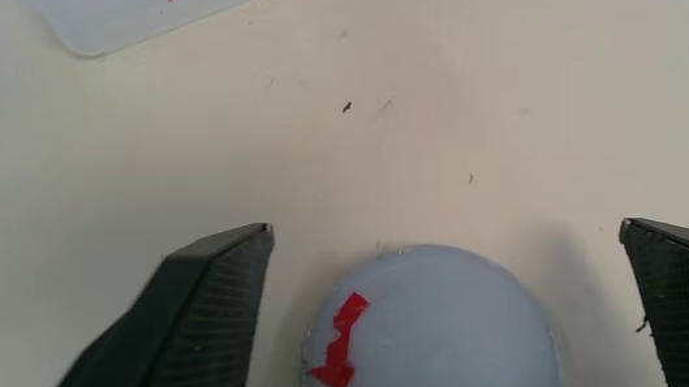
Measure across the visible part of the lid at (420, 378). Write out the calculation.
True span ≈ 4.5 cm
Edge pixels: (301, 378), (560, 378)
Span in pixels = 560 - 301 = 259 px
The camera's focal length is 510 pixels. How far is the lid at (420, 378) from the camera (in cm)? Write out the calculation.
Distance = focal length * true span / span in pixels = 510 * 4.5 / 259 = 8.9 cm
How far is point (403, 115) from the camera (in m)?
0.142
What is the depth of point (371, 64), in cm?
15.3
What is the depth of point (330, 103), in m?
0.144
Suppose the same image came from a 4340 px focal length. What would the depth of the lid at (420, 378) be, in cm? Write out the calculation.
Distance = focal length * true span / span in pixels = 4340 * 4.5 / 259 = 75.4 cm
